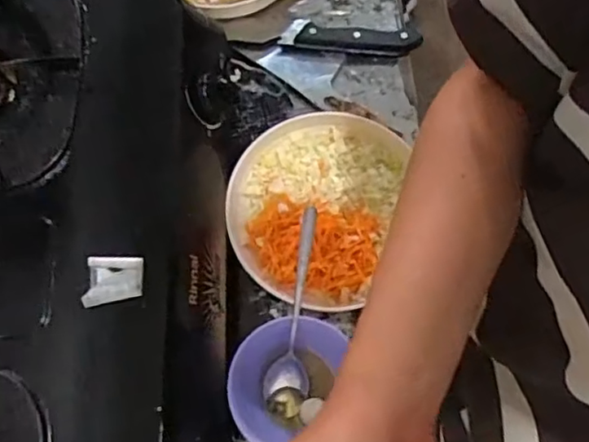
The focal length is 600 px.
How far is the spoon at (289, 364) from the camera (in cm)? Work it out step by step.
Edge pixels: (307, 207), (298, 398)
Physical span across the line of sight ≈ 15.9 cm
Span in the image = √((307 - 298)² + (398 - 207)²) = 191 px
Distance from the camera = focal length × physical span / span in the image = 600 × 15.9 / 191 = 49.9 cm
